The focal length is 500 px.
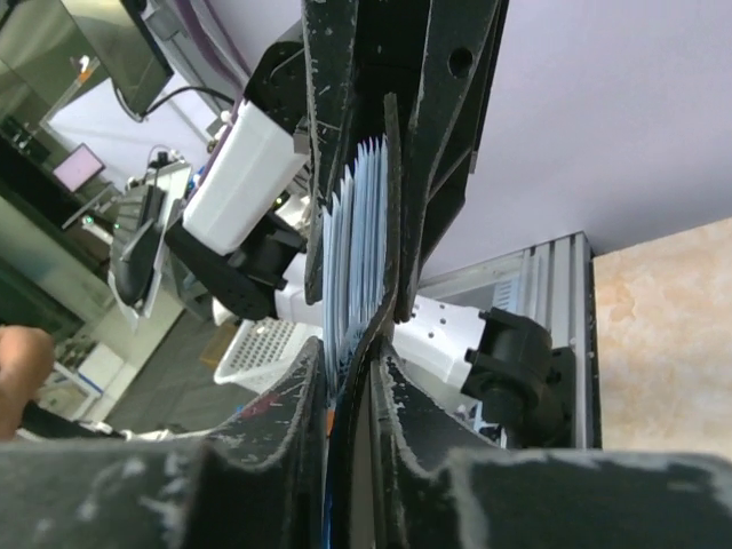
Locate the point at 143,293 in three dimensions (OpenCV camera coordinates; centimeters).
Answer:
(-24.9, 2.1, 55.0)

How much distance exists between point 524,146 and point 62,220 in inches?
192.21

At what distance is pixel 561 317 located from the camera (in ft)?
2.035

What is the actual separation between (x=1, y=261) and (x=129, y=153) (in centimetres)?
213.0

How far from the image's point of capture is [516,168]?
2.205 ft

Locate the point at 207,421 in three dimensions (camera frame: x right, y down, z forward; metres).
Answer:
(-0.882, 0.817, 2.736)

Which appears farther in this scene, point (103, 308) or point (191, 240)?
point (103, 308)

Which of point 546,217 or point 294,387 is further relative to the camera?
point 546,217

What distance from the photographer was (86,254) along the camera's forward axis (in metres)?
4.785

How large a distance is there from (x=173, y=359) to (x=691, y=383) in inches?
152.18

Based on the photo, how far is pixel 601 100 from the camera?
0.579 m

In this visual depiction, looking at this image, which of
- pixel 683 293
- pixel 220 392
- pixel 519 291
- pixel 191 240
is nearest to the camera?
pixel 191 240

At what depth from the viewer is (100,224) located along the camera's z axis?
3.217 meters

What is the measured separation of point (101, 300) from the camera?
4.902m

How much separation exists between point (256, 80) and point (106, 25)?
0.413 m

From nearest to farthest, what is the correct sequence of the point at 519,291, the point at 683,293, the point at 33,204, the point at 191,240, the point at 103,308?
the point at 191,240
the point at 683,293
the point at 519,291
the point at 33,204
the point at 103,308

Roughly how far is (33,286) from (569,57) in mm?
5356

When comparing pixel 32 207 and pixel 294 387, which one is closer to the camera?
pixel 294 387

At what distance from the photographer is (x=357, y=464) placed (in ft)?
0.377

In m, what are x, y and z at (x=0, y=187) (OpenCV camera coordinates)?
(-3.242, -0.776, 4.336)

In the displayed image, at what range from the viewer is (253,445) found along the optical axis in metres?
0.072

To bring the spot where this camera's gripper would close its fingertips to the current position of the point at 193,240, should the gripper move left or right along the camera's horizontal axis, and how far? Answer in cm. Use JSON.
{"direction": "left", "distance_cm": 15.3}

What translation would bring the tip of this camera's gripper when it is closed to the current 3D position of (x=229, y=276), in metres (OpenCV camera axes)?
(-0.125, -0.020, 0.318)

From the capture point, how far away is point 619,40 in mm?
531

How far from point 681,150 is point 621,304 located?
201 millimetres

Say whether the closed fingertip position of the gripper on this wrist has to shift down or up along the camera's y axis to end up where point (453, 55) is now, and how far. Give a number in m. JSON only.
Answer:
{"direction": "up", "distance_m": 0.090}

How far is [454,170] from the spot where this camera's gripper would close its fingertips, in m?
0.089
